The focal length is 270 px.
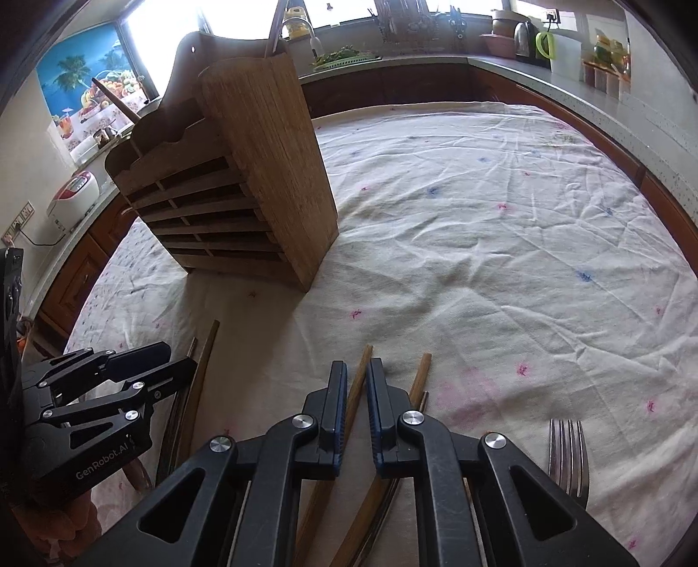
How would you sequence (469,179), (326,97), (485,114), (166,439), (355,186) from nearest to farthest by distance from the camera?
(166,439) → (469,179) → (355,186) → (485,114) → (326,97)

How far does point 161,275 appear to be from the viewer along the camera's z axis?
0.23m

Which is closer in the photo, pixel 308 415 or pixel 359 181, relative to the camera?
pixel 308 415

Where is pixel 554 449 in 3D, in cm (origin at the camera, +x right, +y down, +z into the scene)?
(9.0, 6.7, 8.1)

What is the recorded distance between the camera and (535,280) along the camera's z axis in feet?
0.43

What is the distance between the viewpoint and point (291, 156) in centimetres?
12.5

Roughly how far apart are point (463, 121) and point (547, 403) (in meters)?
0.35

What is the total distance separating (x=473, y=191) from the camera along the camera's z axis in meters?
0.19

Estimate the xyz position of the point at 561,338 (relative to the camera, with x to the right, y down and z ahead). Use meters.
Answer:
(0.108, 0.021, 0.109)

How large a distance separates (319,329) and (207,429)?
90 mm

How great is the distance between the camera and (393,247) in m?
0.17

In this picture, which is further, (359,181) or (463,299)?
(359,181)

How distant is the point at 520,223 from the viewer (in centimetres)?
16.1

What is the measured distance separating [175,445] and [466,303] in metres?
0.19

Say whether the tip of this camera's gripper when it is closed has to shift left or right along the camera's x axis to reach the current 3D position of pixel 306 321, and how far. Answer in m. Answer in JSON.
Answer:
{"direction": "left", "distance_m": 0.029}

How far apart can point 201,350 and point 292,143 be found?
14.2 centimetres

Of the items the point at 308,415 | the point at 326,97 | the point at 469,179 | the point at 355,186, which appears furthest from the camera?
the point at 326,97

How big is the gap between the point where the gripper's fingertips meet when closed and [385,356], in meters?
0.02

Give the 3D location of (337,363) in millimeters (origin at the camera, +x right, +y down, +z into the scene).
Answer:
(-8, 30, 123)

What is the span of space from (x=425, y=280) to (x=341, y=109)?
112.4cm

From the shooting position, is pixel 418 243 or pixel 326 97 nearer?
pixel 418 243

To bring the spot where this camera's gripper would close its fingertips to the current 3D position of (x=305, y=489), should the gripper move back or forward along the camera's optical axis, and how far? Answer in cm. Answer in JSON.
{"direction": "back", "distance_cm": 3.0}

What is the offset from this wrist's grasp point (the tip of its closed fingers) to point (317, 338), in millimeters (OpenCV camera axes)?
(-21, -15, 16)

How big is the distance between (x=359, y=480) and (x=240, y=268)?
150 millimetres

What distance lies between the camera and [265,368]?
0.463ft

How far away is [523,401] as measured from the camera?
99 millimetres

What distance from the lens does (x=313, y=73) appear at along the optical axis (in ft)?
2.70
